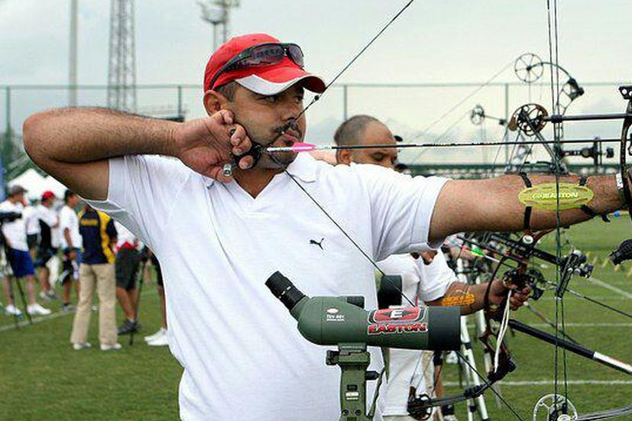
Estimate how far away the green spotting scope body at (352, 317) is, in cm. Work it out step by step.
Endpoints: (265, 285), (458, 324)
Actual size ≈ 38.8 cm
Size in the image = sqrt((458 - 265)^2 + (324 - 285)^2) = 197 px
Focal length ≈ 1110 px
Distance from the camera = focal length * actual size / size in the image = 1110 * 38.8 / 197 = 218.6 cm
